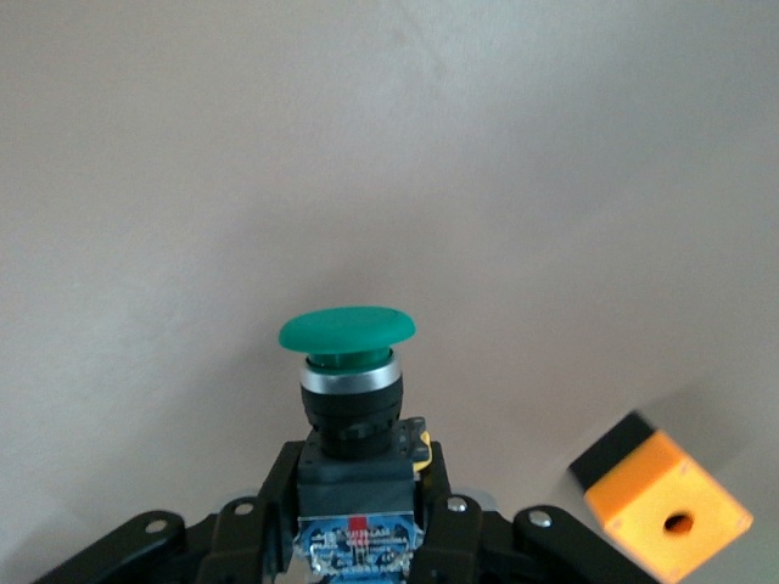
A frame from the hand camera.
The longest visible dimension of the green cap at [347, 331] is 3.6 cm.
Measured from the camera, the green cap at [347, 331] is 13.1 cm away.
